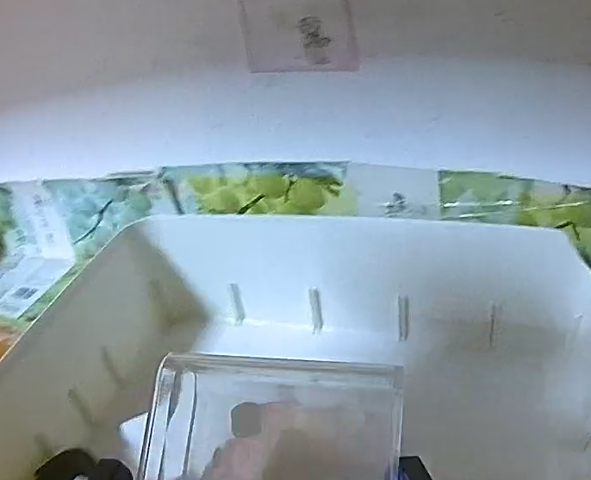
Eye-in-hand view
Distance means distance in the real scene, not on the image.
- d(the spot at (70, 7), the spot at (441, 158)): 295mm
- far object the spot at (53, 203) vs the spot at (70, 7): the spot at (53, 203)
- distance camera to the spot at (441, 158): 316mm
- camera-to-spot at (539, 198) distance: 295mm
- the spot at (257, 144) distance to camera: 367mm
